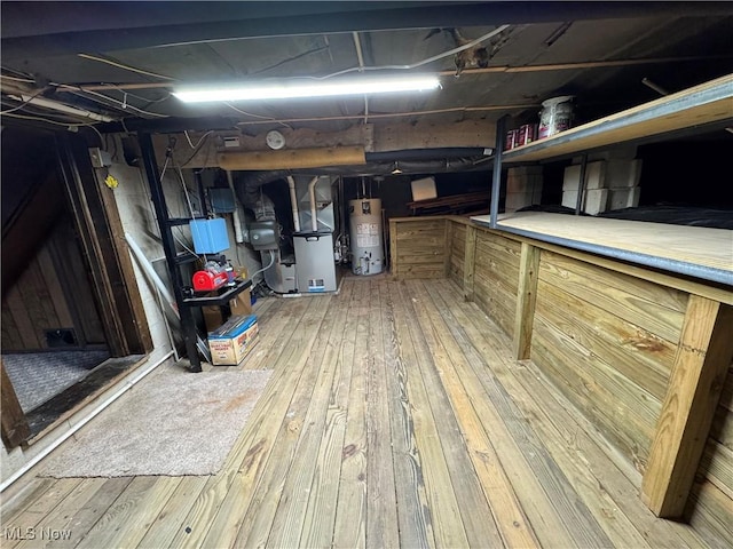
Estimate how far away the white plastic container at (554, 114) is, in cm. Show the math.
Endpoints: (555, 97), (555, 135)
Physical size ~ 23.4 cm
Apparent size = 135 - 97 = 38 px
Focal length ~ 280 px
Depth = focal length * physical size / apparent size = 280 * 23.4 / 38 = 172.4 cm
